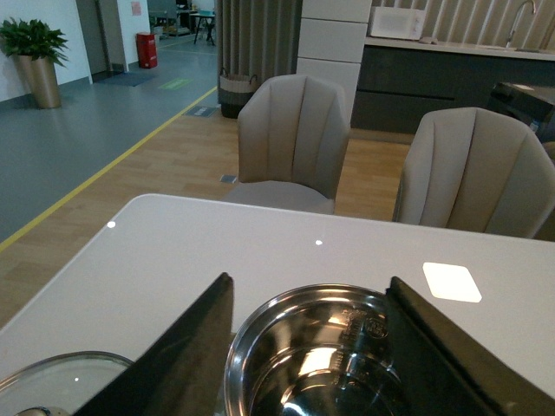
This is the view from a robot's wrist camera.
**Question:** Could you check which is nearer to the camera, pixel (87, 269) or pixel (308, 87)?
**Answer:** pixel (87, 269)

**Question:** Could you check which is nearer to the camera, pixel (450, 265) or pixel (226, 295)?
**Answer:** pixel (226, 295)

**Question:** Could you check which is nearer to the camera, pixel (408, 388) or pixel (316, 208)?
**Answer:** pixel (408, 388)

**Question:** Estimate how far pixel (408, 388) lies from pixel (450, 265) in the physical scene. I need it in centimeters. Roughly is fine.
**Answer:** 67

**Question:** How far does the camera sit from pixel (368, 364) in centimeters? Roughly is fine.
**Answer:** 39

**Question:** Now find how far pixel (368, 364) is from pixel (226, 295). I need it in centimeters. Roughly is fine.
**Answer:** 36

